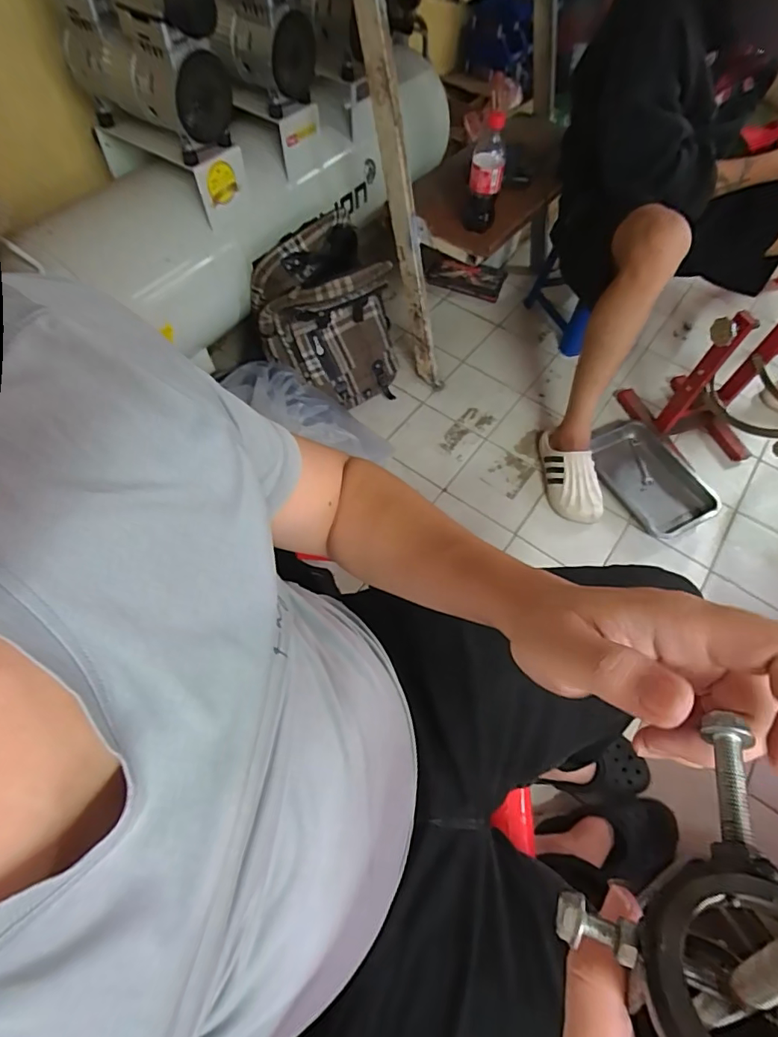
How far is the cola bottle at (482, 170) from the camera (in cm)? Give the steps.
Edge pixels: (497, 108), (476, 232)
Real span ≈ 24.2 cm
Span in the image = √((497 − 476)² + (232 − 108)²) = 126 px
Focal length ≈ 490 px
Depth = focal length × real span ÷ span in the image = 490 × 24.2 ÷ 126 = 94.1 cm
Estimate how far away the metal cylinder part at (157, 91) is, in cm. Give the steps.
Edge pixels: (61, 39), (233, 110)
Real span ≈ 30.3 cm
Span in the image = √((233 − 61)² + (110 − 39)²) = 186 px
Depth = focal length × real span ÷ span in the image = 490 × 30.3 ÷ 186 = 79.8 cm
